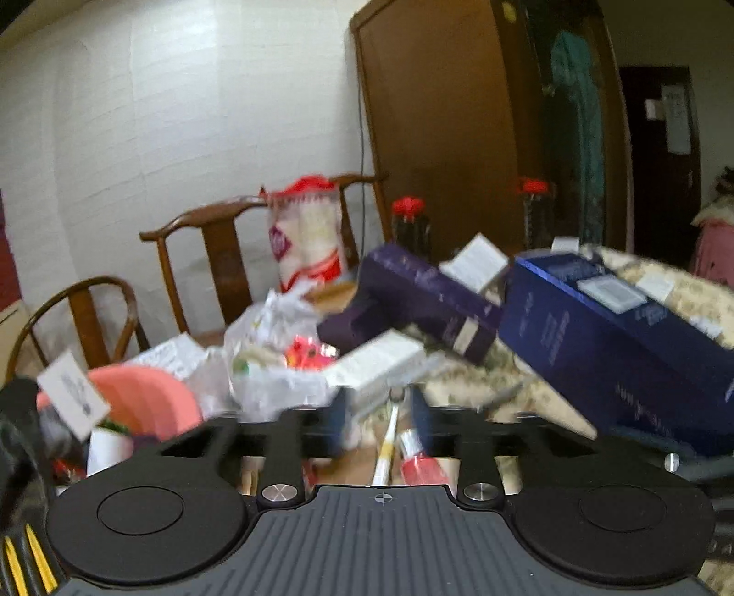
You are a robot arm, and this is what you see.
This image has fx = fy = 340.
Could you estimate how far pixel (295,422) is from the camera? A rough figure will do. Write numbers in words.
Ninety-three millimetres.
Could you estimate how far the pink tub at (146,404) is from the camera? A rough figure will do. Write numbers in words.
Two hundred fifty-seven millimetres.
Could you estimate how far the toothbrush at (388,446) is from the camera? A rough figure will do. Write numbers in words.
Two hundred seventy-eight millimetres.
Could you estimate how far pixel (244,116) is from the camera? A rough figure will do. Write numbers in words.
One thousand one hundred thirty-one millimetres.
